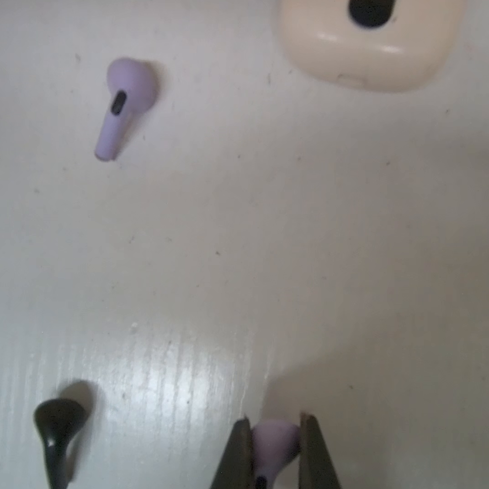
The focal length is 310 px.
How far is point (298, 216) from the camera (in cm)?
10.5
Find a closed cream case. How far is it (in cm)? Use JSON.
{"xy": [370, 46], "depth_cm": 8.7}
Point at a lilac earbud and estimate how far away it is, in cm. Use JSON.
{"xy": [272, 450], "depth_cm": 9.0}
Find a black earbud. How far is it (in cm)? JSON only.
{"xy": [56, 436], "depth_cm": 9.9}
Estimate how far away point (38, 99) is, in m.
0.111
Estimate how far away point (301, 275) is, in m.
0.105
